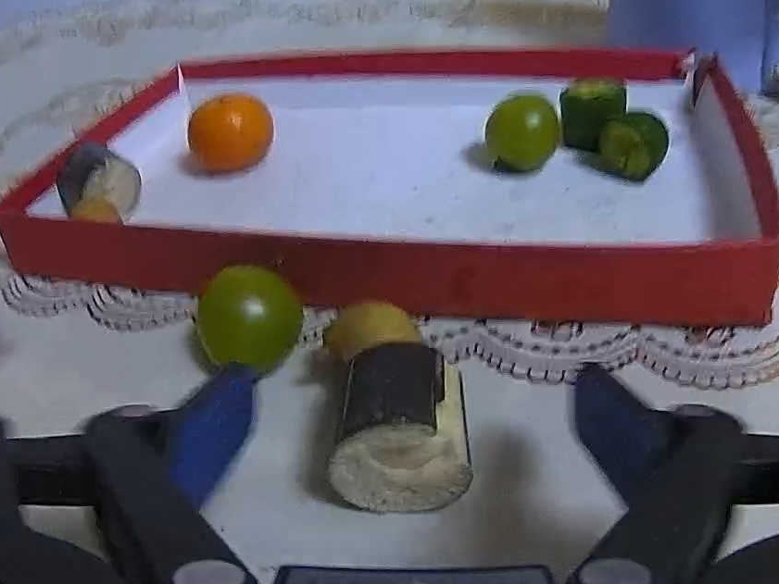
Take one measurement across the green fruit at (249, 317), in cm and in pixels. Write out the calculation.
Real size ≈ 3.4 cm
Endpoints: (197, 309), (301, 326)
Size in pixels = sqrt((301 - 197)^2 + (326 - 309)^2) = 105 px
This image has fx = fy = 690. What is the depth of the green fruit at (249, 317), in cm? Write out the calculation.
Distance = focal length * real size / size in pixels = 690 * 3.4 / 105 = 22.3 cm
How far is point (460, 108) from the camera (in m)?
0.386
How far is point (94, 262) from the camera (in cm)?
26.0
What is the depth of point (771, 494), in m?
0.080
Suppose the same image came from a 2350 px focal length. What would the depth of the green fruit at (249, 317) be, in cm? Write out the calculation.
Distance = focal length * real size / size in pixels = 2350 * 3.4 / 105 = 76.1 cm
